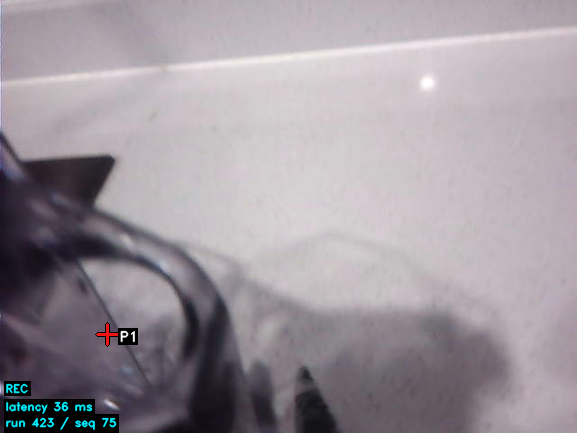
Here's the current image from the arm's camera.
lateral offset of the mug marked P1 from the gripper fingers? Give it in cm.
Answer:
6.2 left
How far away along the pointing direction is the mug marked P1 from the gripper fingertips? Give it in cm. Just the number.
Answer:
4.6
